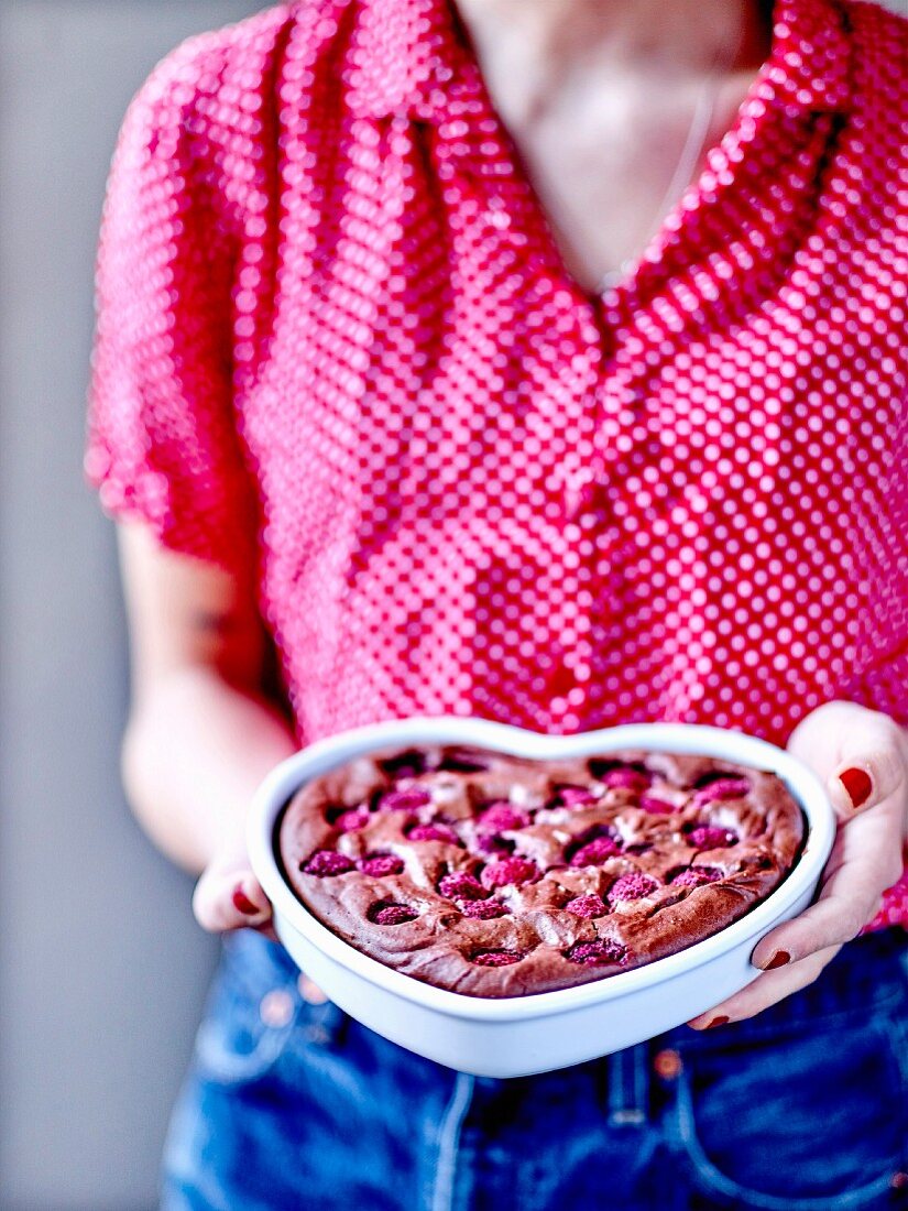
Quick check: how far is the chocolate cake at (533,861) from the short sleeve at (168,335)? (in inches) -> 11.5
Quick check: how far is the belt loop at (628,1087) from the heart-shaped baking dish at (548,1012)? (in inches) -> 5.5
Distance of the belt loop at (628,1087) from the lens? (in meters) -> 0.786
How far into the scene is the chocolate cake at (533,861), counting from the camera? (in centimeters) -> 77.3
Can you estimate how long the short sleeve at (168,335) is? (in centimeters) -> 22.7
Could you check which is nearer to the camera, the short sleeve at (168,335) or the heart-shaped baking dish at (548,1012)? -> heart-shaped baking dish
